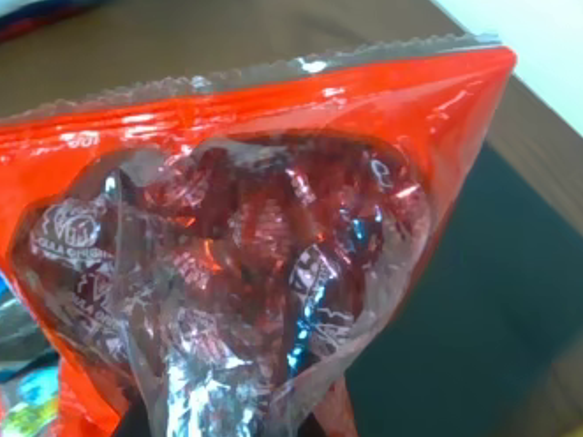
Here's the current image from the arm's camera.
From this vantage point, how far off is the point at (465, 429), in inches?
11.8
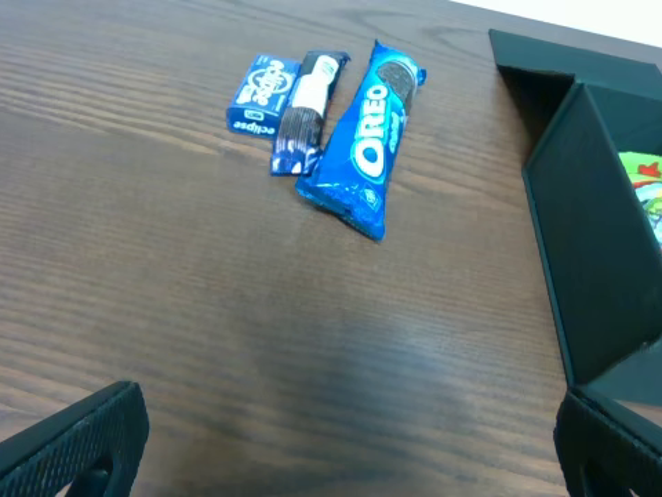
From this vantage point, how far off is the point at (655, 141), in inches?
12.1
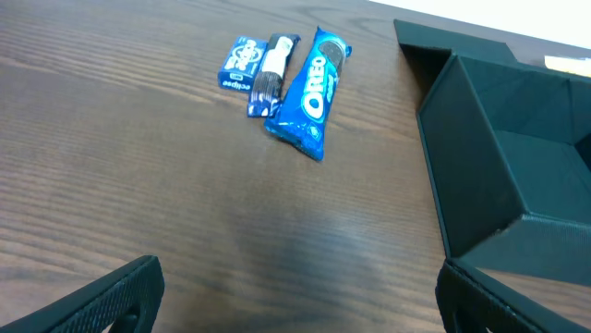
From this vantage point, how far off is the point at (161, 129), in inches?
10.8
